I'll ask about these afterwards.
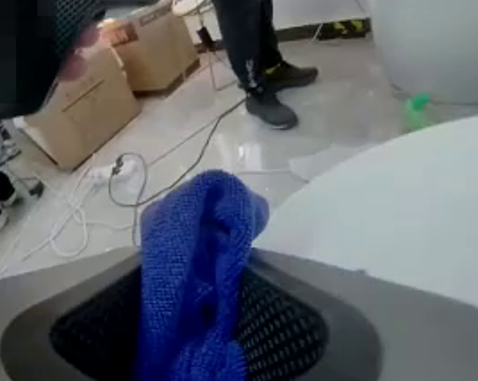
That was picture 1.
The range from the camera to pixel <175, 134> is 1.22 m.
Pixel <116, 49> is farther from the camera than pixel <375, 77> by 0.29 m.
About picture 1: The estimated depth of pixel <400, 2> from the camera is 0.65 m.
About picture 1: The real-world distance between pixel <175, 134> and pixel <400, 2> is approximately 1.04 m.
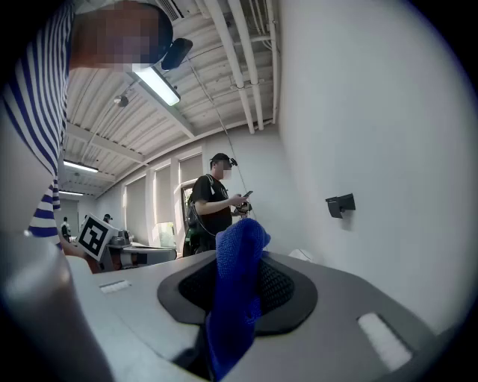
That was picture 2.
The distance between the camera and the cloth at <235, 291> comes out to 0.06 m.
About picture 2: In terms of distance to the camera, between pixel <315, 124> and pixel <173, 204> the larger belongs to pixel <173, 204>.
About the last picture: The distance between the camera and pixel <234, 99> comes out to 1.69 m.
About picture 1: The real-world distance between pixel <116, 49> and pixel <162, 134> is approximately 0.71 m.
